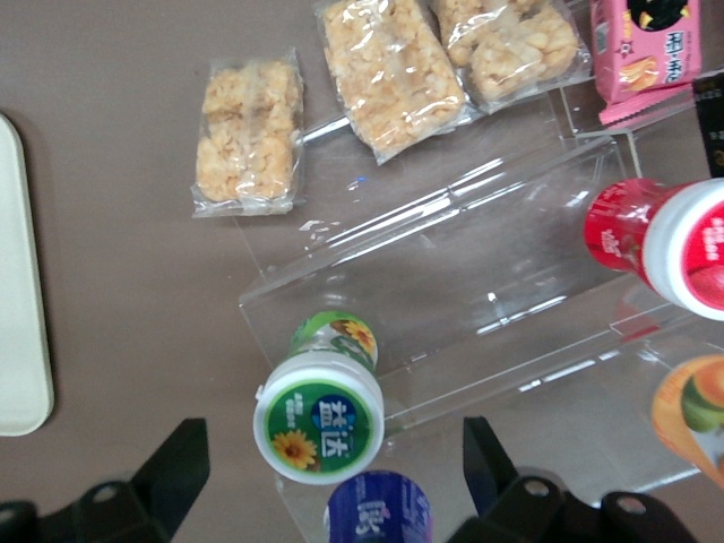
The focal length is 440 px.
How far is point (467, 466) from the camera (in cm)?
13.1
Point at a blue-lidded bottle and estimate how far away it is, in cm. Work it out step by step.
Location: (379, 510)
Endpoints: (327, 506), (430, 506)
Span in the image = 430 - 327 = 103 px
True span ~ 4.7 cm
Depth = focal length * true span / span in the image = 440 * 4.7 / 103 = 20.1 cm
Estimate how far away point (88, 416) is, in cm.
37.0
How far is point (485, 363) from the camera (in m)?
0.35
